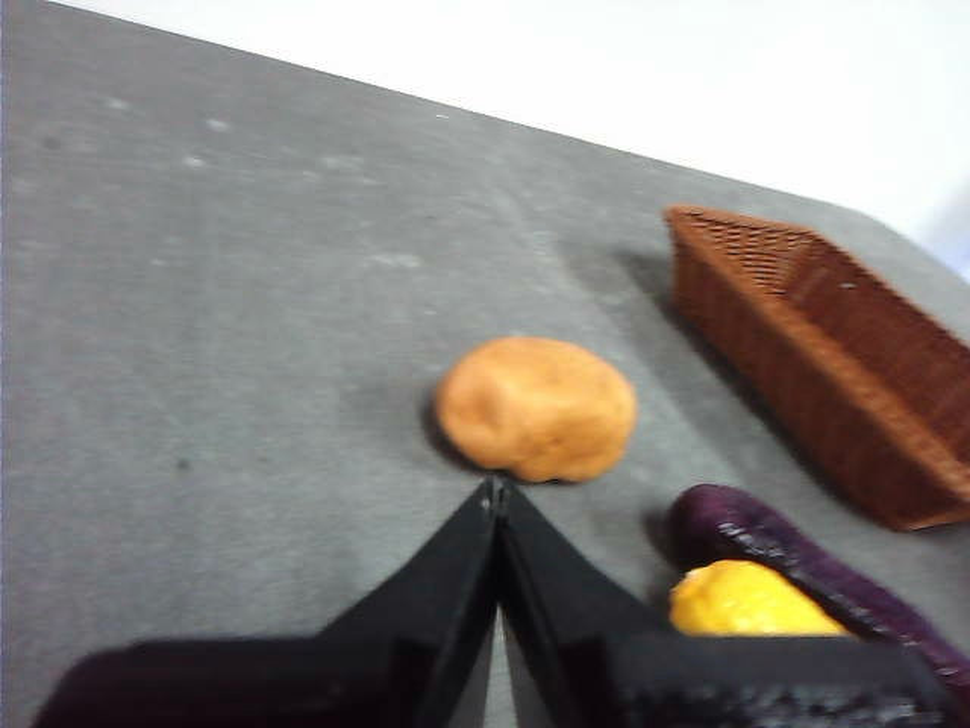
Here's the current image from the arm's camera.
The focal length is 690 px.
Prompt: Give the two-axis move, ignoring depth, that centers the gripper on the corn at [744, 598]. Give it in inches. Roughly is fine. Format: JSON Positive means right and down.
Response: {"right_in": 3, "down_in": 4}

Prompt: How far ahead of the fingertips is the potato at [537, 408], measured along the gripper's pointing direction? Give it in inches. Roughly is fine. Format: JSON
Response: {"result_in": 5}

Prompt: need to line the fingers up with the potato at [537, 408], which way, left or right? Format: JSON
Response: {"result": "right"}

